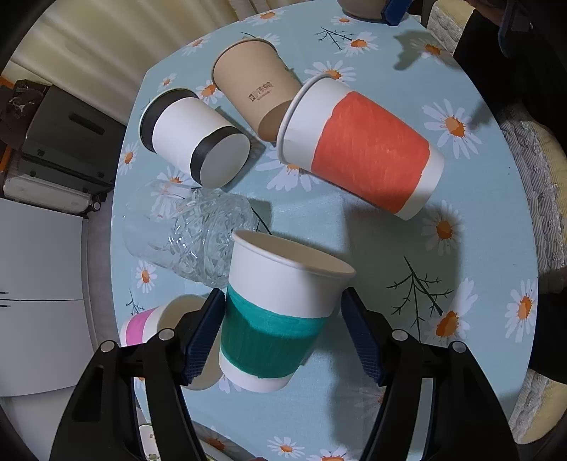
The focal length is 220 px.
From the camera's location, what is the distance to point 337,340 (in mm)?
150

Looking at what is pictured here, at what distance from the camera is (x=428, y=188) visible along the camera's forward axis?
0.099 metres

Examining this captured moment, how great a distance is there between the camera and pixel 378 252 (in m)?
0.151

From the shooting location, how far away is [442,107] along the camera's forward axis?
0.143m

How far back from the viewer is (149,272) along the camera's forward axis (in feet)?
0.682

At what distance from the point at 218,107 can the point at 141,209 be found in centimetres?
15.3

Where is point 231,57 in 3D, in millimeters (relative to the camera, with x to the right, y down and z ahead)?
(-45, -153, 135)

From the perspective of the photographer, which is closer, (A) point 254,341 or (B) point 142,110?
(A) point 254,341

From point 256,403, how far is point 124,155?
372mm

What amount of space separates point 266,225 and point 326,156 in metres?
0.082

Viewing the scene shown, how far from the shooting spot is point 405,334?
0.073m

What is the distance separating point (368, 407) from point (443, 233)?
0.156 metres

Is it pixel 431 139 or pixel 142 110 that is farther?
pixel 142 110

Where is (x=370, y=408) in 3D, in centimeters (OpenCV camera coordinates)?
(7.3, 14.5, 13.3)

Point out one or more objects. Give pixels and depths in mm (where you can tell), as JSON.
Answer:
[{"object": "orange-banded cup", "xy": [369, 156], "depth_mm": 104}, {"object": "teal-banded cup", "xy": [273, 319], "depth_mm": 98}, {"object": "table", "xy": [489, 227]}]

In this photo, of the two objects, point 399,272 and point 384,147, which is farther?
point 399,272

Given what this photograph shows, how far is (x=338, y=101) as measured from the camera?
10.1 cm

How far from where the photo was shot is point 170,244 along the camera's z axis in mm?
126
